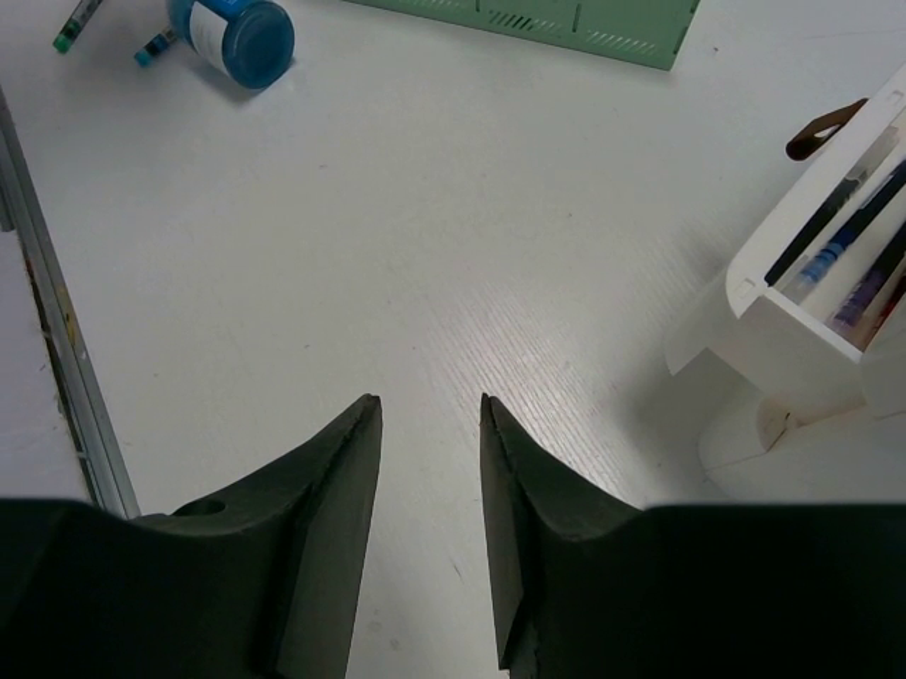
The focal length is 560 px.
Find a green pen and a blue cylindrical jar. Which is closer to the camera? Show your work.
Green pen: at (77, 27), depth ≈ 47.0 cm
Blue cylindrical jar: at (247, 36), depth ≈ 40.2 cm
Compare the depths: 40.2 < 47.0
Answer: blue cylindrical jar
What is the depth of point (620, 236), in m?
0.392
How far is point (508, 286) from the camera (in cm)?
38.2
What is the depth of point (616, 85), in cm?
43.7
